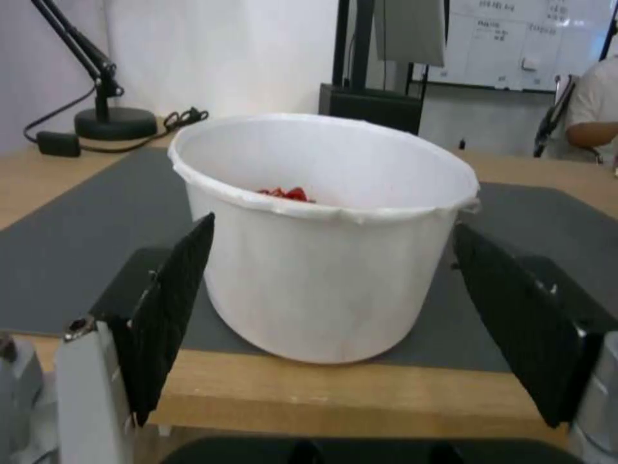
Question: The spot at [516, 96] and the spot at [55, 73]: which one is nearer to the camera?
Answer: The spot at [55, 73]

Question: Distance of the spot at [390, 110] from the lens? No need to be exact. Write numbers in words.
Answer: Sixty-four centimetres

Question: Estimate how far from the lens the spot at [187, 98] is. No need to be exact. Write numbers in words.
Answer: Seventy-six centimetres

